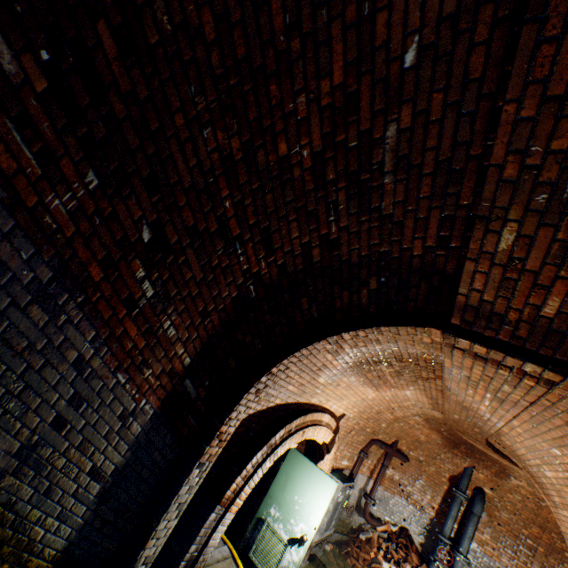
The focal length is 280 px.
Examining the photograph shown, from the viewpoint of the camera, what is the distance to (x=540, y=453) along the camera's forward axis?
13.9ft

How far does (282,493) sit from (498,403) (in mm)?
4132

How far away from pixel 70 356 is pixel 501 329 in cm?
335

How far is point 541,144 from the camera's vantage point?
1637 mm

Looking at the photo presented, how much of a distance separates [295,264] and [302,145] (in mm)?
1067

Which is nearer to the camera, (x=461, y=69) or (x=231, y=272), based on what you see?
(x=461, y=69)

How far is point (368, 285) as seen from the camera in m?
2.86

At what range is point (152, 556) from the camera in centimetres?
298

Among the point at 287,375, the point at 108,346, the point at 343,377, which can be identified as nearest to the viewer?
the point at 108,346

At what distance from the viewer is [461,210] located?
85.1 inches

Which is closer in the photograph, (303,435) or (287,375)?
(287,375)

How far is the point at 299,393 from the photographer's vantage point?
14.4 ft

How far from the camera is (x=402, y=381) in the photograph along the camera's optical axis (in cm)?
495

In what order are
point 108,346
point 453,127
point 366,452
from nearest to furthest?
point 453,127 → point 108,346 → point 366,452

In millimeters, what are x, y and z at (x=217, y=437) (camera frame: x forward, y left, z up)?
(3170, 738, -1709)

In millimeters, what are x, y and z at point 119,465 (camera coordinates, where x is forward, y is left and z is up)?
(2611, 1514, -1669)

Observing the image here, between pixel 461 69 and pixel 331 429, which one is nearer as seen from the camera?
pixel 461 69

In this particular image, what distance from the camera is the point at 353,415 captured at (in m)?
6.61

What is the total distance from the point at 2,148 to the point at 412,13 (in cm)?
241

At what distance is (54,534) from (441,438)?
9.49 meters

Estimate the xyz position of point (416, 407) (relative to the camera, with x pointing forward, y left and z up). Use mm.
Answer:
(6984, -3263, -3045)

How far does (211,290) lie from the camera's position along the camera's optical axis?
105 inches

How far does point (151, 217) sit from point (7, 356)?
1.25 metres
